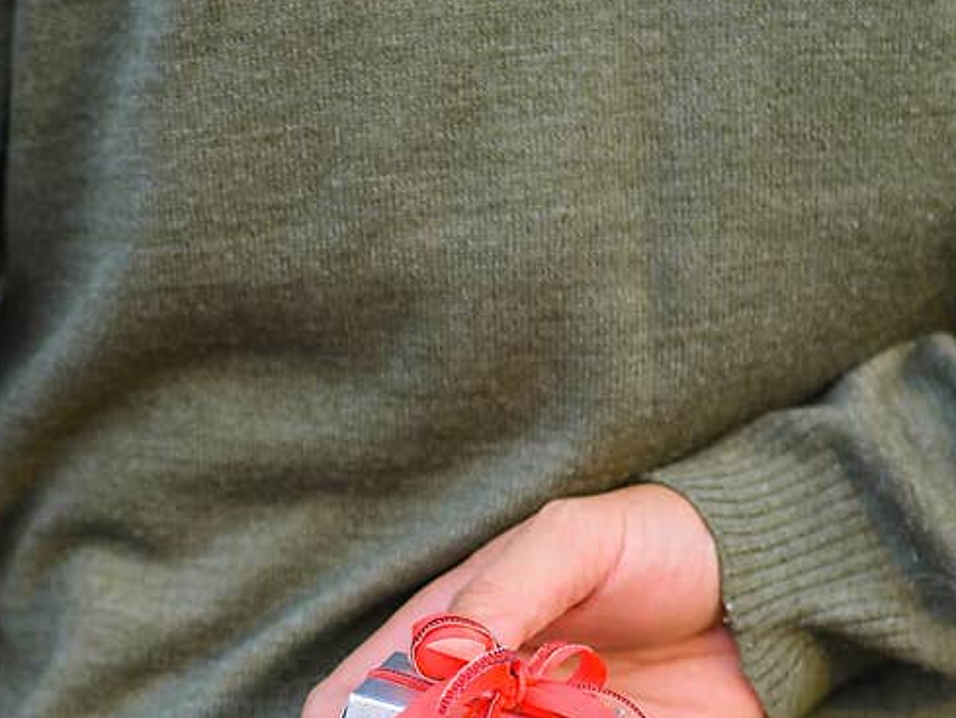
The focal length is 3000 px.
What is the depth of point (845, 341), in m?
0.884
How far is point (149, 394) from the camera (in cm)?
89.7
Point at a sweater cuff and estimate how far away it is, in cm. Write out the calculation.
Pixel: (784, 562)
Edges: (749, 425), (824, 695)
Apparent size = √((824 - 749)² + (695 - 425)²) = 280 px
Real size ≈ 7.9 cm
Distance from the camera = focal length × real size / apparent size = 3000 × 7.9 / 280 = 84.6 cm
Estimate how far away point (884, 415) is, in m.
0.865
